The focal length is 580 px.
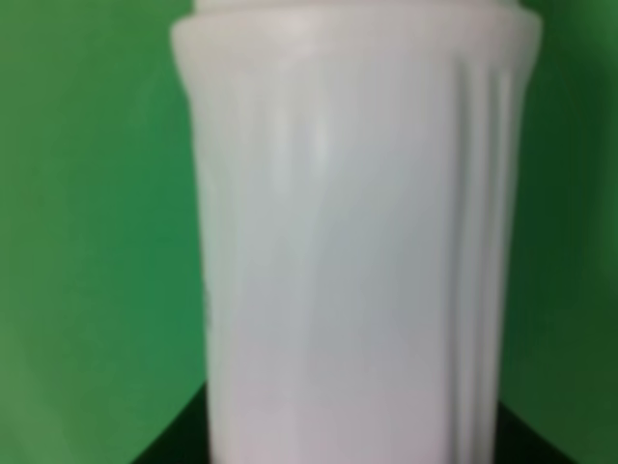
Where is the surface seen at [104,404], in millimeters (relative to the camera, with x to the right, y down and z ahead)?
(-52, 43, 150)

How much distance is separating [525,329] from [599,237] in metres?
0.026

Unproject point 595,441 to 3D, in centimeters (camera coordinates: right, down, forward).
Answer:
(7.1, 5.0, 14.4)

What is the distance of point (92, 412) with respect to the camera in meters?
0.151

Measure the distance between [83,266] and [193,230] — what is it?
0.028 m

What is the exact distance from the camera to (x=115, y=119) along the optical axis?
12.5 centimetres

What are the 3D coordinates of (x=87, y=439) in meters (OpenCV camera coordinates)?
(-0.058, 0.053, 0.154)

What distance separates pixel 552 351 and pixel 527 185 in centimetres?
4.1

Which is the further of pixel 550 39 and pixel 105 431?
pixel 105 431

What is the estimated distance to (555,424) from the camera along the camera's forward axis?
14.4 centimetres

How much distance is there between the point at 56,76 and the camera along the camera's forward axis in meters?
0.123

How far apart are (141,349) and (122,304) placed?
0.013m

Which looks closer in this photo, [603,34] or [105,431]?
[603,34]

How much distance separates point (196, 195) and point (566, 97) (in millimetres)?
80

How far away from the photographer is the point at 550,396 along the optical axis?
141 mm

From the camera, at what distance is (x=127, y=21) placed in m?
0.118

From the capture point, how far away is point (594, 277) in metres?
0.131

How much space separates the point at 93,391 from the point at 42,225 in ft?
0.146

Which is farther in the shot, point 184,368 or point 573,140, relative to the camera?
point 184,368

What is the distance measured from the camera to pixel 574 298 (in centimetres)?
13.3

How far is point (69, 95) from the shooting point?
0.407 feet
